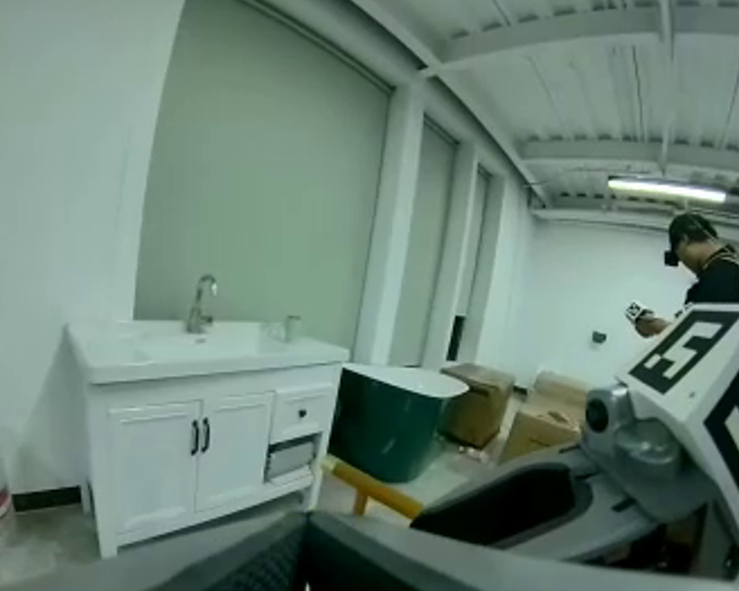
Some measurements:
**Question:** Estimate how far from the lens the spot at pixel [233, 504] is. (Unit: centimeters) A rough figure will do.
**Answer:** 105 centimeters from the camera.

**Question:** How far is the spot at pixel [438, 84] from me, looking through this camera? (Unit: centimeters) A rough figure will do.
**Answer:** Looks like 255 centimeters.

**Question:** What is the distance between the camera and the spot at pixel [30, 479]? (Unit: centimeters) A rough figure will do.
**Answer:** Depth: 80 centimeters.

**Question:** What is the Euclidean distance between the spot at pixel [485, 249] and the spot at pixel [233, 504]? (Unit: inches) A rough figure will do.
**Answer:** I get 135 inches.

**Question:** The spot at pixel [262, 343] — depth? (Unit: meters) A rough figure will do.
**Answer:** The depth is 1.34 meters.

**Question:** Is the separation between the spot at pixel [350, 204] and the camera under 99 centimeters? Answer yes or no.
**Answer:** No.

